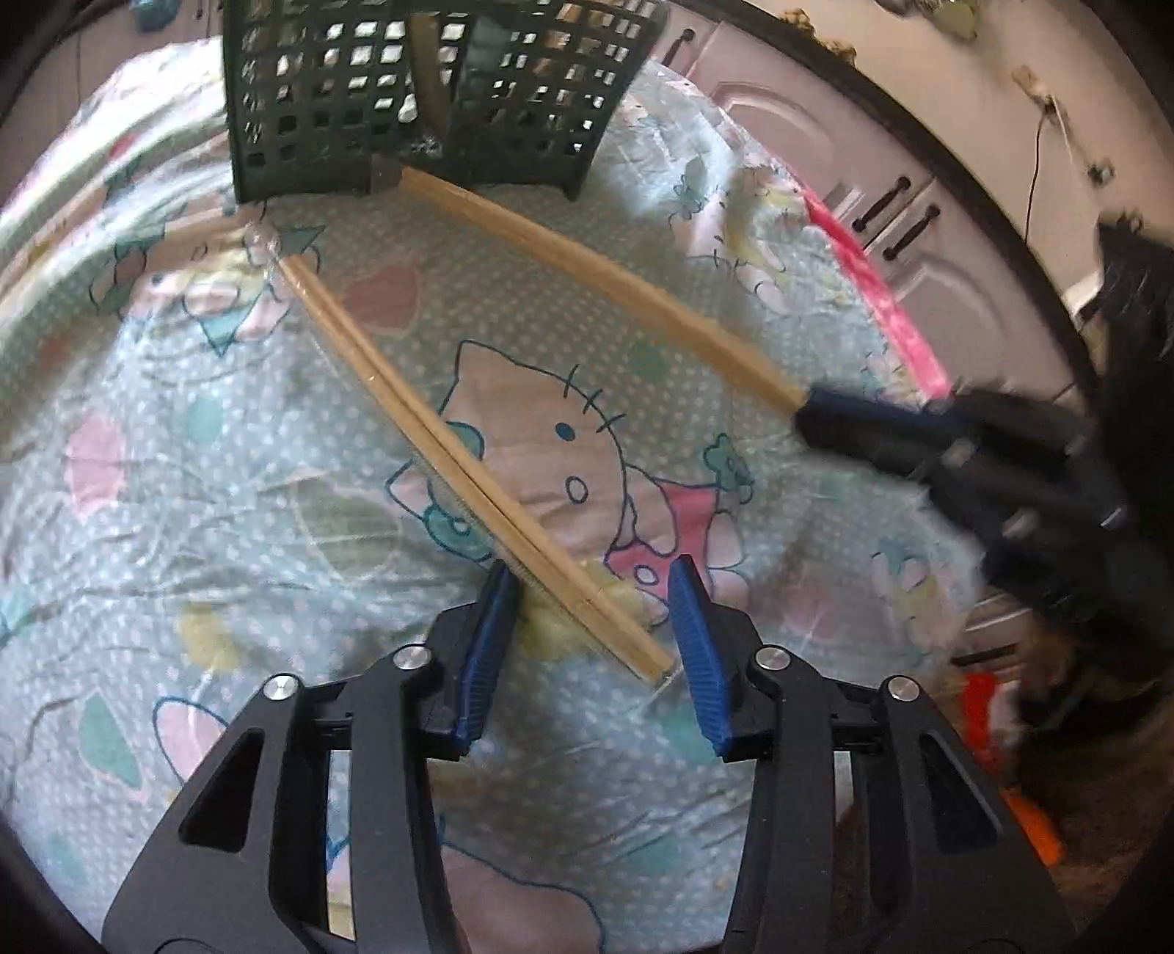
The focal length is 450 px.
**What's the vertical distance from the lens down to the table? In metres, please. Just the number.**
0.118

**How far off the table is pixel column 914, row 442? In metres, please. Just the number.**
0.067

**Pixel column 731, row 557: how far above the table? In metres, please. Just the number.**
0.000

